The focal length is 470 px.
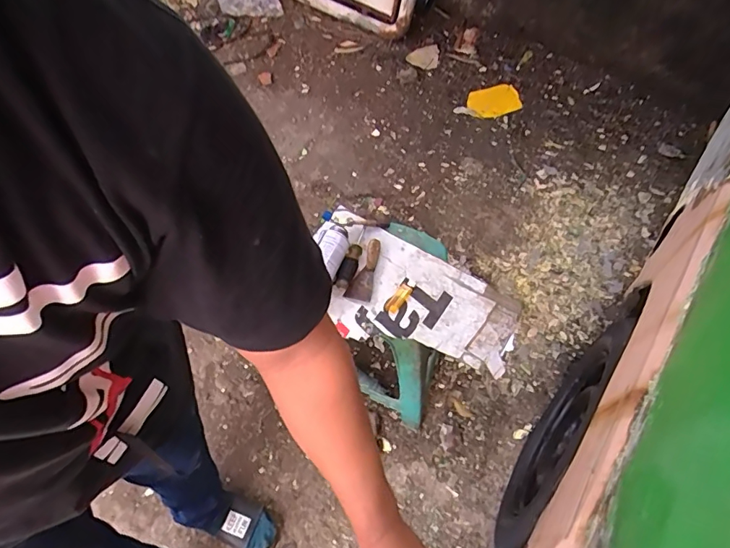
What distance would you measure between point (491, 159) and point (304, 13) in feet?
3.272

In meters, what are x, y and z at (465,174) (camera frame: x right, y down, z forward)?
(0.331, -0.329, 1.563)

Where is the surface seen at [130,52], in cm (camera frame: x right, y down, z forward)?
(-9.6, -9.1, 19.4)

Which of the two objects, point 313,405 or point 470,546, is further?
point 470,546

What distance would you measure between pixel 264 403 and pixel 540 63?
5.168 feet

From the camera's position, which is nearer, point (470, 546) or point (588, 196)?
point (470, 546)

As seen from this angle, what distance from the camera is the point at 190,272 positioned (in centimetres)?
27.3

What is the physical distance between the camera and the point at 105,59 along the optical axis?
187 mm

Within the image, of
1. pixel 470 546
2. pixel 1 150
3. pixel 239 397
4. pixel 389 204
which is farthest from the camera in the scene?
pixel 389 204

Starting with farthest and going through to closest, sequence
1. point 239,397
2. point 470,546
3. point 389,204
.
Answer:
point 389,204, point 239,397, point 470,546

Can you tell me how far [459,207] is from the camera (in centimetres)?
152.8

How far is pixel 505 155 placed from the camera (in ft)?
5.403

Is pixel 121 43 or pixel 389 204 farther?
pixel 389 204

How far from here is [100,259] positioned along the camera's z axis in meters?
0.224

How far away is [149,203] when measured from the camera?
0.216m

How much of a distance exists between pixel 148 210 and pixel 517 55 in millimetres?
1932

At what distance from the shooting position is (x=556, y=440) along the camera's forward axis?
3.439ft

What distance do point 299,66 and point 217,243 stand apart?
1726 millimetres

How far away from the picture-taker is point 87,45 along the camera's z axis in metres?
0.181

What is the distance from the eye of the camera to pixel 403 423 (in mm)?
1238

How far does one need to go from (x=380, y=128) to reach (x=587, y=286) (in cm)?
86.8

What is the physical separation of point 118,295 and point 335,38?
1.839 metres

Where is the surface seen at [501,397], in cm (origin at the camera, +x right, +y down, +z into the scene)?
(36.7, 33.1, 126.8)
